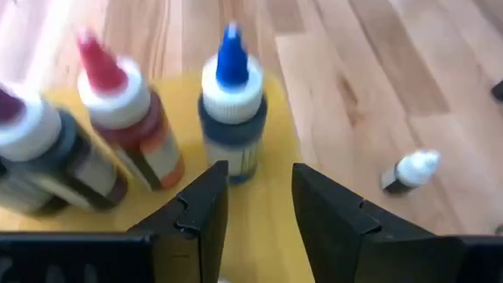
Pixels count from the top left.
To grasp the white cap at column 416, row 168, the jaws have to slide right.
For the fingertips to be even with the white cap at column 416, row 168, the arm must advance 5.2 cm.
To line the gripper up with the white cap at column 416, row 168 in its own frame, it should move 9.4 cm to the right and 2.4 cm down.
